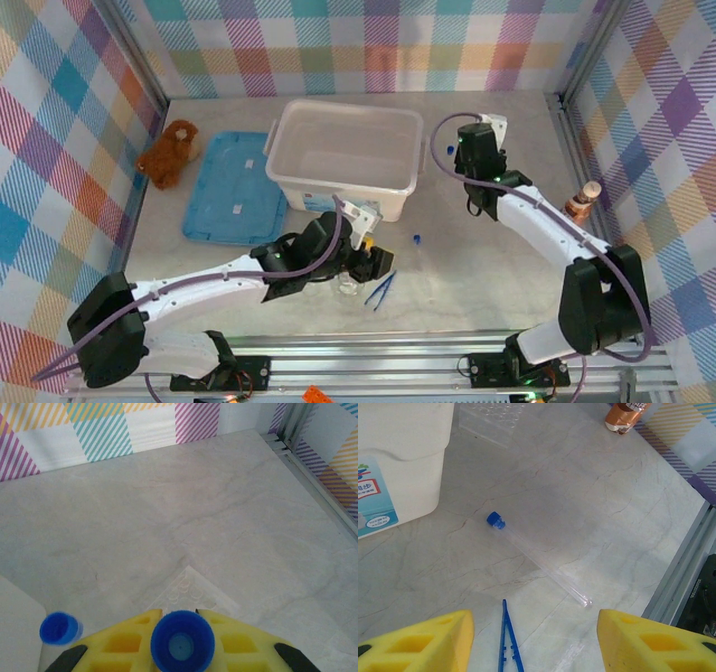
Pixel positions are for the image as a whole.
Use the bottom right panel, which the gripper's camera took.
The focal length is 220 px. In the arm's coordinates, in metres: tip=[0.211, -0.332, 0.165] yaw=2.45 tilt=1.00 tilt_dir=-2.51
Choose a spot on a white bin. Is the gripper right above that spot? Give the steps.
White bin: at (402, 448)
Spot straight below the gripper: (482, 642)
Error right in the picture ≈ -0.080 m
Error up in the picture ≈ 0.103 m
Picture right, in the arm's axes = (cos(yaw), sin(yaw)) = (cos(2.45), sin(2.45)) = (-0.770, 0.638)
Picture up, in the arm's axes = (-sin(yaw), cos(yaw)) = (-0.638, -0.770)
Move = error right × picture right + error up × picture up = -0.080 × (-0.770, 0.638) + 0.103 × (-0.638, -0.770) = (-0.004, -0.130) m
New position = tip + move = (0.211, -0.332) + (-0.004, -0.130) = (0.207, -0.462) m
Length of the move = √((-0.004)² + (-0.130)²) = 0.130 m
Lined up (within 0.02 m)? 0.130 ≥ 0.02, so no
